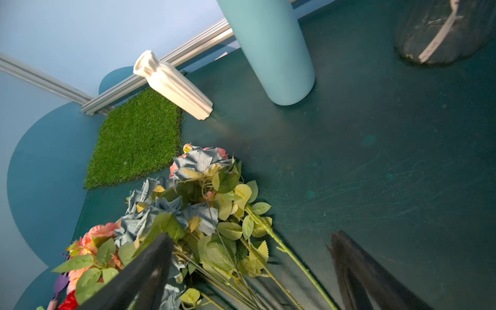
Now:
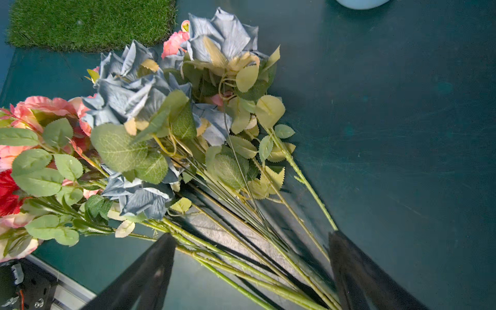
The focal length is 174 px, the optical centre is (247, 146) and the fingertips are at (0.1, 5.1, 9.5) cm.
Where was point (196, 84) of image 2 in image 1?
[191, 190]
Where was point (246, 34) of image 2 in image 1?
[208, 156]
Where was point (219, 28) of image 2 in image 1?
[191, 158]
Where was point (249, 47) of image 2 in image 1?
[216, 159]
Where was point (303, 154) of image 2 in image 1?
[281, 224]
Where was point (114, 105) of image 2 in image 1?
[130, 230]
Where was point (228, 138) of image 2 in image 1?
[216, 226]
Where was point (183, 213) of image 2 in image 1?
[195, 305]
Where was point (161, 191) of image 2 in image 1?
[173, 285]
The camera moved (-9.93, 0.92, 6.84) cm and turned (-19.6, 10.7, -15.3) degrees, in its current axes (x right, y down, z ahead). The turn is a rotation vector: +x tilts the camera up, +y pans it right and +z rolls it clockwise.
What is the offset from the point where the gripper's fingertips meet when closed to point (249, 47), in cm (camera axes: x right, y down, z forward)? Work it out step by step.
Same point in image 1: (216, 159)
Lens distortion: small
Without the rotation = (216, 159) rotated by (19.6, -10.7, 15.3) degrees = (185, 83)
Parallax in x = 185 - 249 = -64 px
Pixels from centre = 185 - 247 = -62 px
Depth = (focal length * move right - pixels from centre * move ahead) / parallax = (174 * (-9.93) - (-62) * 6.84) / (-64) = (-1727.82 - (-424.08)) / (-64) = -1303.74 / (-64) = 20.4 cm
Right of the camera: about 0.2 cm
Down from the camera: about -10.8 cm
Offset = (right, down, depth) - fingertips = (0.2, -10.8, 20.4) - (0.1, 5.1, 9.5) = (0.1, -15.9, 10.9) cm
Between the fingers? no
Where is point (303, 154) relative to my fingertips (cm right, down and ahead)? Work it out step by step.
Same point in image 1: (281, 224)
Lens distortion: small
Without the rotation = (281, 224) rotated by (19.6, -10.7, 15.3) degrees = (235, 161)
Parallax in x = 235 - 303 = -68 px
Pixels from centre = 235 - 247 = -12 px
Depth = (focal length * move right - pixels from centre * move ahead) / parallax = (174 * (-9.93) - (-12) * 6.84) / (-68) = (-1727.82 - (-82.08)) / (-68) = -1645.74 / (-68) = 24.2 cm
Right of the camera = (x - centre x) * depth / focal length = (303 - 247) * 24.2 / 174 = 7.8 cm
Down from the camera = (y - centre y) * depth / focal length = (154 - 146) * 24.2 / 174 = 1.1 cm
Offset = (right, down, depth) - fingertips = (7.8, 1.1, 24.2) - (0.1, 5.1, 9.5) = (7.7, -4.0, 14.7) cm
Between the fingers? no
